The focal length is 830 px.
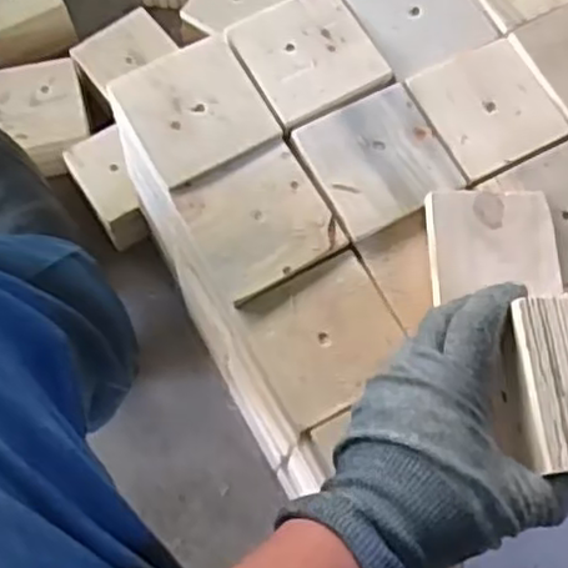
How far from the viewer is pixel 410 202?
0.57 metres

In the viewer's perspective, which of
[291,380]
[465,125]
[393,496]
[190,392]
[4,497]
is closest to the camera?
[4,497]

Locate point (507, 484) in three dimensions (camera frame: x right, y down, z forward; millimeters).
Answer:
(111, 99, 411)

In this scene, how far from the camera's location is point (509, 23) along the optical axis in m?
0.62

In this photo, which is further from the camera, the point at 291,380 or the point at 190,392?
the point at 190,392

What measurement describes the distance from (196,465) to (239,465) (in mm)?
41

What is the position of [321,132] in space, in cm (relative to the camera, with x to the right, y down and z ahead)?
(2.6, -10.7, 58.0)

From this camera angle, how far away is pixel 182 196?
558 millimetres

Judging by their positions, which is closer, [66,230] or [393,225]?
[393,225]

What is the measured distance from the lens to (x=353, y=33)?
1.988ft

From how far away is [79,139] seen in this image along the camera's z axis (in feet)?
2.78

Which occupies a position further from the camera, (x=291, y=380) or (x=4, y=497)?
(x=291, y=380)

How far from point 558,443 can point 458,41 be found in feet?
1.07

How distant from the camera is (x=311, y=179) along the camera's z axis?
57.0 centimetres

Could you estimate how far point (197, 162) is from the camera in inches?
22.13

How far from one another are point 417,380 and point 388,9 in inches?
12.54

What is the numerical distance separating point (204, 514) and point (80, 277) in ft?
0.95

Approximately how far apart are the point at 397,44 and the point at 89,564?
426 millimetres

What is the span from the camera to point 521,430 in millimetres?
445

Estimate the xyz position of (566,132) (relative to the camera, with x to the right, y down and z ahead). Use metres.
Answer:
(0.205, -0.110, 0.592)

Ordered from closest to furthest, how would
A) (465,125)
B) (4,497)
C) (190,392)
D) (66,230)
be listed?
(4,497)
(465,125)
(66,230)
(190,392)

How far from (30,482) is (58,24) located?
2.266ft

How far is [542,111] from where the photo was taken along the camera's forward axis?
59.7 cm
